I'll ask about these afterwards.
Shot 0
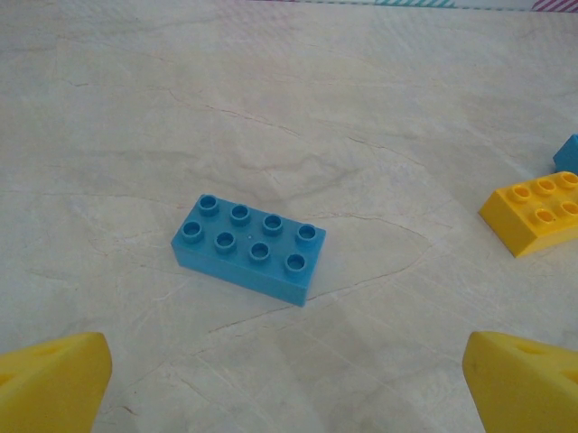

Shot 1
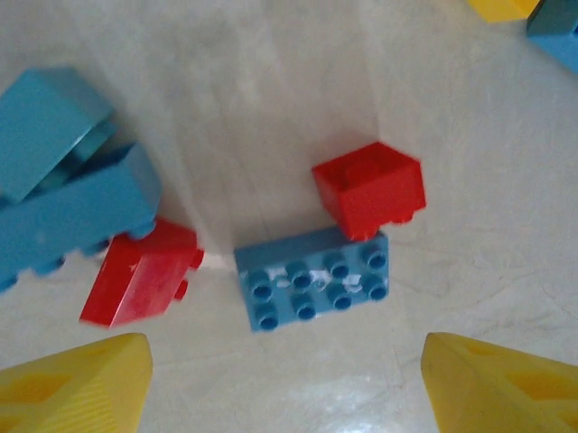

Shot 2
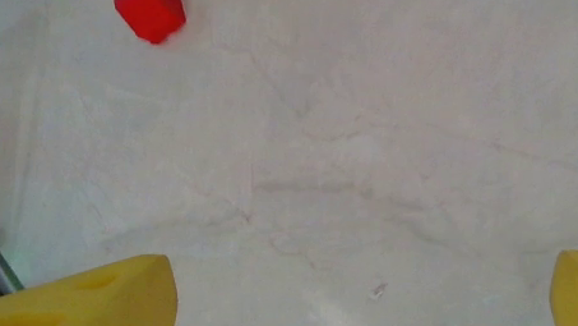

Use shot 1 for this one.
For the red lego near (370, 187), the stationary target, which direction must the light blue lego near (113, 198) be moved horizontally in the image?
right
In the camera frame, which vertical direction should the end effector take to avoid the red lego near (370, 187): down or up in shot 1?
down
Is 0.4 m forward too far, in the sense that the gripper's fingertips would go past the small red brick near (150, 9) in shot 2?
Yep
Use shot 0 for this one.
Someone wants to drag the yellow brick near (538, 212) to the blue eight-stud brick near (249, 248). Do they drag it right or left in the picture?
left
